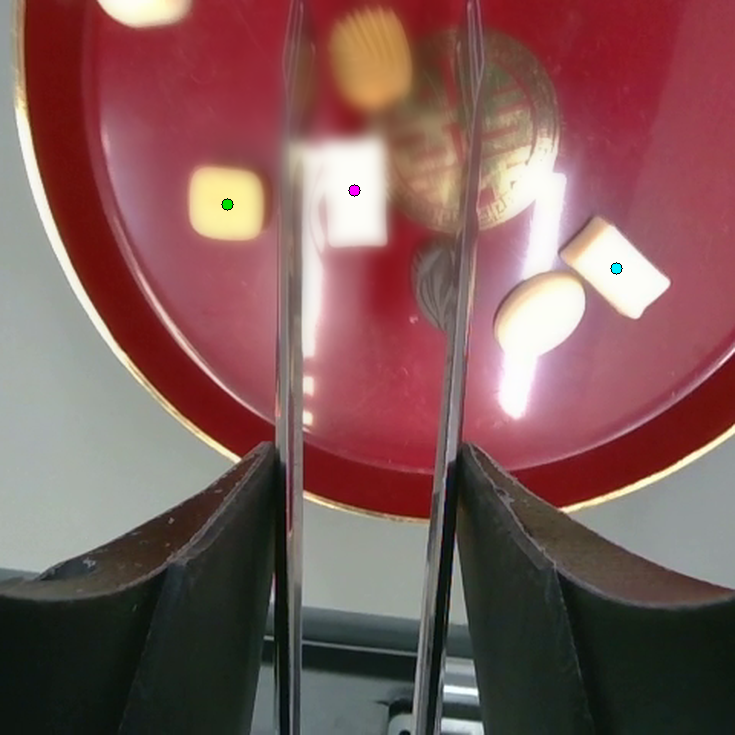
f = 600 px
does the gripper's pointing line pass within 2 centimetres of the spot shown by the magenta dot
Yes
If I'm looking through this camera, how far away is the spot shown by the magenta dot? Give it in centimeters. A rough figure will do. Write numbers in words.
Twenty-one centimetres
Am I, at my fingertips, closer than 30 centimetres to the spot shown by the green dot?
Yes
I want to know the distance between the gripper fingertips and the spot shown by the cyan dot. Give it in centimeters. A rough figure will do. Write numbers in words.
Thirteen centimetres
